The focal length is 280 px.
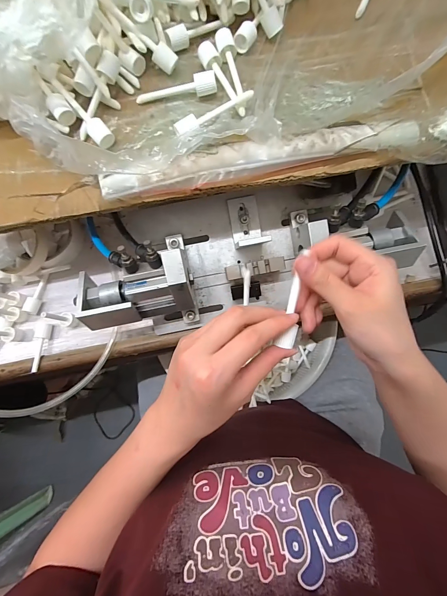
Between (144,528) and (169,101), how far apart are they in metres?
0.381

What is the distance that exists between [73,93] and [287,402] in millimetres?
517

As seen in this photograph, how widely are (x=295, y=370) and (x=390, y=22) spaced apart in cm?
52.7

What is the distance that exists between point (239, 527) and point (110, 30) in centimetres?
44.0

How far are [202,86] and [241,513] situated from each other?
37.0 centimetres

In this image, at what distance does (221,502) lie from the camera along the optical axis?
212mm

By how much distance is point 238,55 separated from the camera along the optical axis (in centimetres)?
29.7

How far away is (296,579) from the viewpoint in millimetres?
171

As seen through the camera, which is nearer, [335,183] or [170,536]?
[170,536]

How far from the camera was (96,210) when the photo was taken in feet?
0.912

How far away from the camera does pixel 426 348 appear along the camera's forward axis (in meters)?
1.145

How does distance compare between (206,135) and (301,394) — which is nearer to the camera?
(206,135)

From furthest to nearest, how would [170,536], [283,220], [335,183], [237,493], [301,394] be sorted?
[301,394]
[283,220]
[335,183]
[237,493]
[170,536]

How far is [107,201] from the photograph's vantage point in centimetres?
27.3

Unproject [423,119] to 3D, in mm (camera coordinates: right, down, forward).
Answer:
(189, -168, 267)

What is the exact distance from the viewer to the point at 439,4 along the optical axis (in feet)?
0.958

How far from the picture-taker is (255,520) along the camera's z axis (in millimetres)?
202

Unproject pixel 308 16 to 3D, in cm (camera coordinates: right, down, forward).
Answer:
(9.1, -30.2, 30.5)

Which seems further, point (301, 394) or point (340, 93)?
point (301, 394)

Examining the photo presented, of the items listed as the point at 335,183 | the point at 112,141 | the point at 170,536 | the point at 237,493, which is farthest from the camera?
the point at 335,183

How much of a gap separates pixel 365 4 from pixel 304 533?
0.495 metres

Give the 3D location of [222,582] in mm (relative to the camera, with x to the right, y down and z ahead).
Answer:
(0, 171, 170)

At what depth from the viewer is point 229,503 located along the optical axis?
0.694 ft
